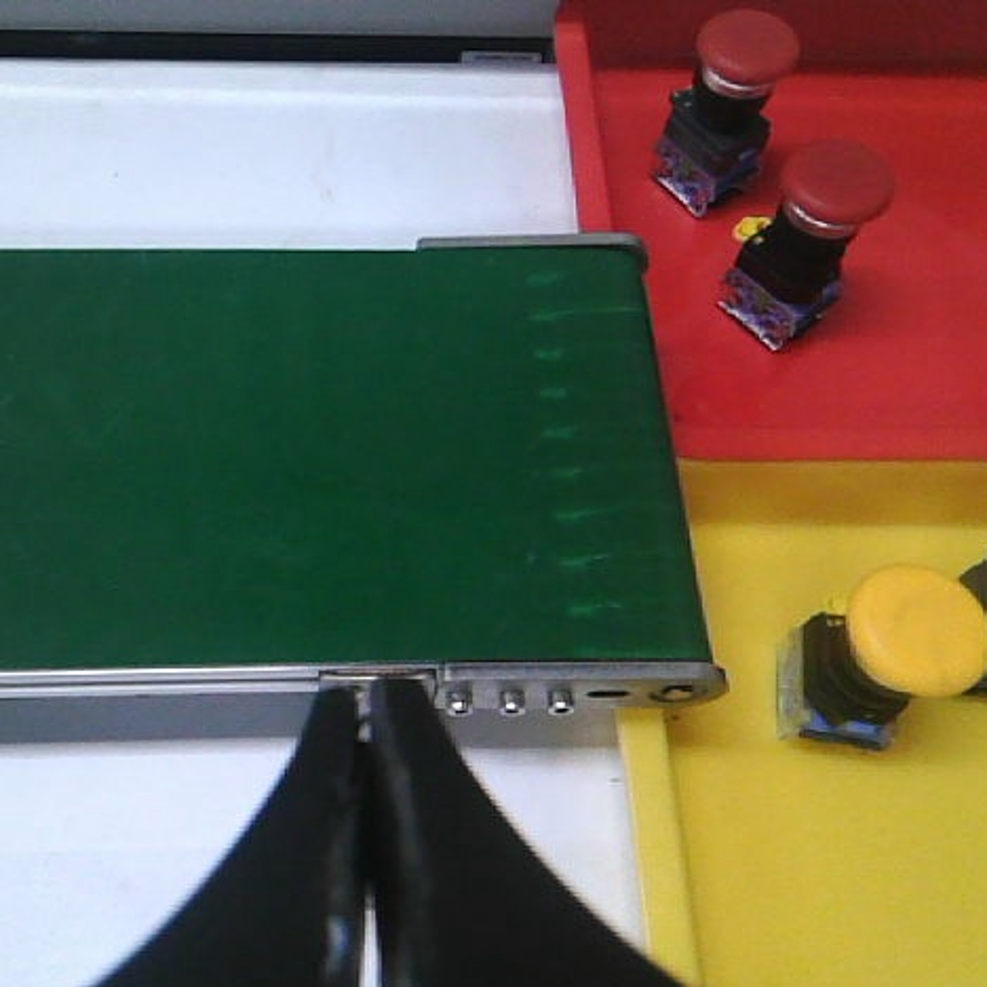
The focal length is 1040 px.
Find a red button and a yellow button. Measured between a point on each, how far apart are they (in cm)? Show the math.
Red button: at (747, 47), depth: about 40.1 cm
Yellow button: at (922, 637), depth: about 28.6 cm
Gap across the image: about 20.9 cm
Depth gap = 40.1 - 28.6 = 11.5 cm
Distance = sqrt(gap across the image^2 + depth gap^2) = sqrt(20.9^2 + 11.5^2) = 23.9 cm
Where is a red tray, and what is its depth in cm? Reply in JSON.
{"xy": [926, 363], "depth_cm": 41.9}
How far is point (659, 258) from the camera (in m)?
0.449
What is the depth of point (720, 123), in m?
0.425
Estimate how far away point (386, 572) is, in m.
0.301
